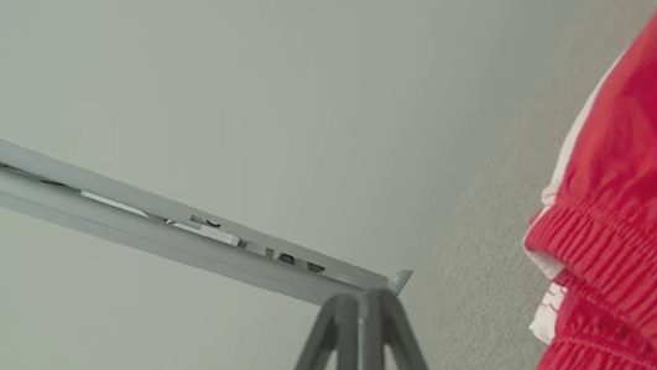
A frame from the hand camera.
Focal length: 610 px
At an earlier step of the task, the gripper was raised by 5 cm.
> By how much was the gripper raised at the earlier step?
5 cm
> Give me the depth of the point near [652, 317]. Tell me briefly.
Roughly 4.9 in from the viewpoint.
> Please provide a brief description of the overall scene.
A red garment with white trim and gathered elastic lies on a grey, textured surface at the right. Plain pale grey surfaces fill much of the rest of the view, crossed by a slotted rail running diagonally. The dark fingers of a gripper are visible at the bottom edge.
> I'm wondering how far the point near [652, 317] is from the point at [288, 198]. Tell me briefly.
About 24.8 in apart.
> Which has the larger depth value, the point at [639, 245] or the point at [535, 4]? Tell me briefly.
the point at [535, 4]
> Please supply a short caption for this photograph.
Gripper near a red garment
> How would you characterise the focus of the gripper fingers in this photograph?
The gripper fingers appear blurred and out of focus.
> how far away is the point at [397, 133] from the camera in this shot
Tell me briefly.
27.8 in.
